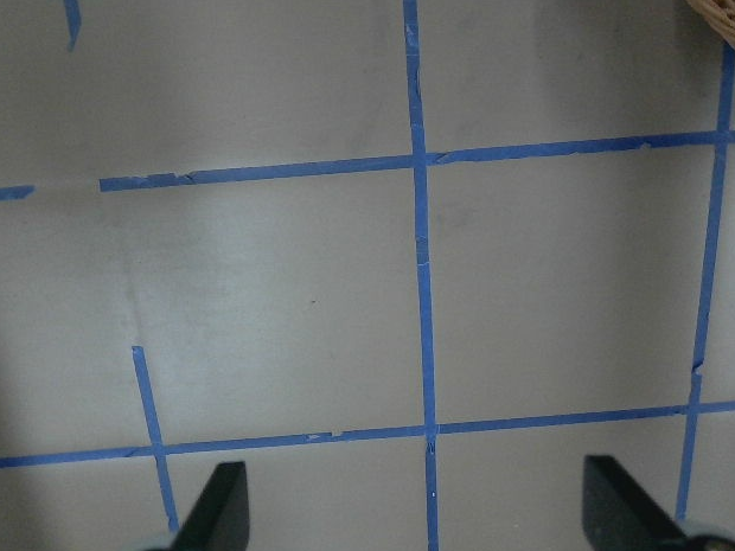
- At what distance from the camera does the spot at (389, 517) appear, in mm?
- ~525 mm
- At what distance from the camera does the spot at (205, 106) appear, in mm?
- ~416 mm
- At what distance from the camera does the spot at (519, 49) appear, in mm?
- ~407 mm
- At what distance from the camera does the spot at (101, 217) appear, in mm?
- ~439 mm
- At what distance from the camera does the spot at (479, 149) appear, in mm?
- ~428 mm
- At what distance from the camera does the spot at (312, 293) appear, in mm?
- ~460 mm
